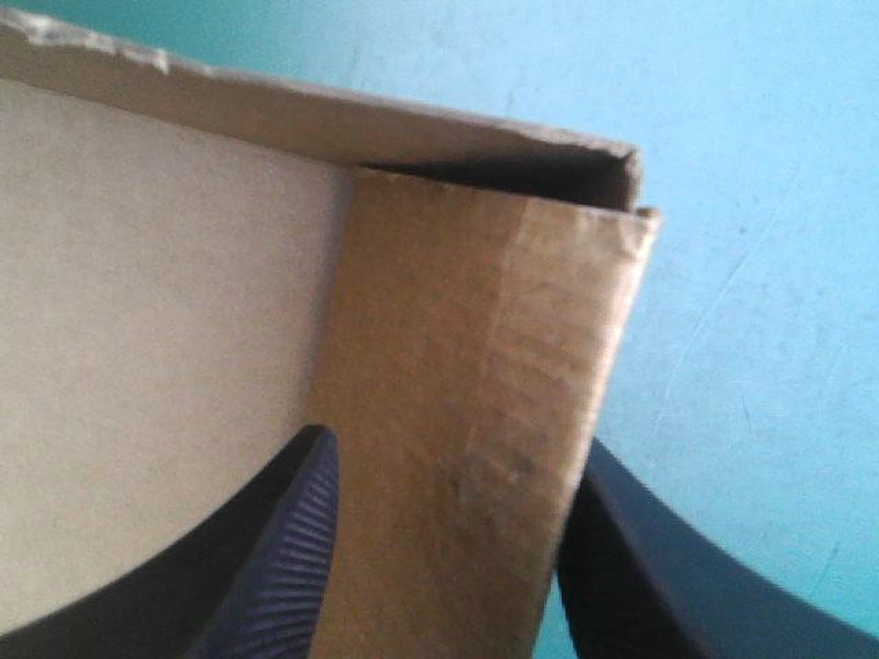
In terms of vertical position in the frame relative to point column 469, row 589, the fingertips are further up.
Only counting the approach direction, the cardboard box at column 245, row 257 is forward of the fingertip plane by 8 centimetres.
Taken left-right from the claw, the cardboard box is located 6 centimetres to the left.
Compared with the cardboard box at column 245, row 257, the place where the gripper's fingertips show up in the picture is lower.
